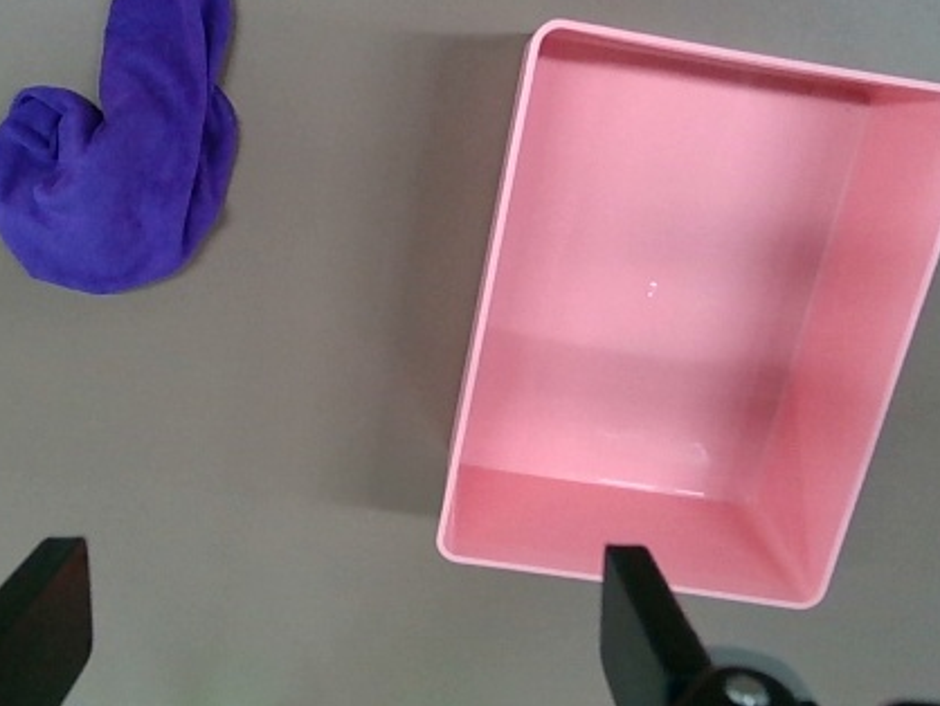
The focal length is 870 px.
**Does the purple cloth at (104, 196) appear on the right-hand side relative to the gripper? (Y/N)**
N

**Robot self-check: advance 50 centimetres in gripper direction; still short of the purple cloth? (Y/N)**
N

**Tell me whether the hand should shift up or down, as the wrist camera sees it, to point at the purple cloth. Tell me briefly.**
The answer is up.

